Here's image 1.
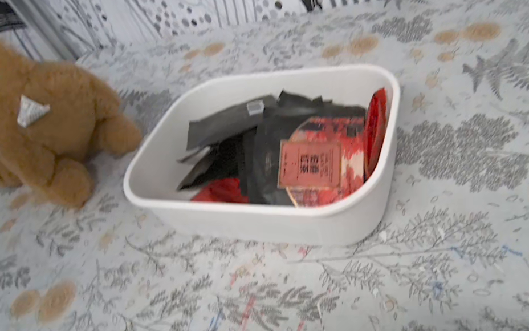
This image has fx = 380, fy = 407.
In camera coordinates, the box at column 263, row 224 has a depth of 305 millimeters.
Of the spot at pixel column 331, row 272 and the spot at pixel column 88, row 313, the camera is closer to the spot at pixel column 331, row 272.
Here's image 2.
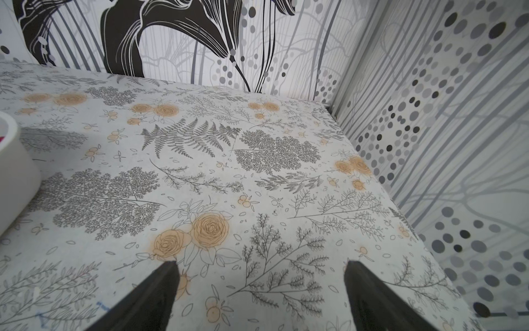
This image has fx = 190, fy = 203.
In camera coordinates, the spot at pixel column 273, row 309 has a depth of 164 millimeters.
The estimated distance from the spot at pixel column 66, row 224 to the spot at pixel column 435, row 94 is 510 millimeters.
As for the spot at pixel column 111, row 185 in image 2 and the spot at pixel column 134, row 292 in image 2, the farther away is the spot at pixel column 111, row 185 in image 2.
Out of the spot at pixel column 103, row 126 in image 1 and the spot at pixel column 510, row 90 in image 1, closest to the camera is the spot at pixel column 510, row 90 in image 1.
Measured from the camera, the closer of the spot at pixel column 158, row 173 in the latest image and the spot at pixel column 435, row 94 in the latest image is the spot at pixel column 158, row 173 in the latest image.
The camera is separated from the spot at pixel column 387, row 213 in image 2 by 269 millimeters.
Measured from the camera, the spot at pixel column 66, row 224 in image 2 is 178 millimeters away.
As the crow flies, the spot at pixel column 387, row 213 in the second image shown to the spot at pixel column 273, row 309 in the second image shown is 208 millimeters.
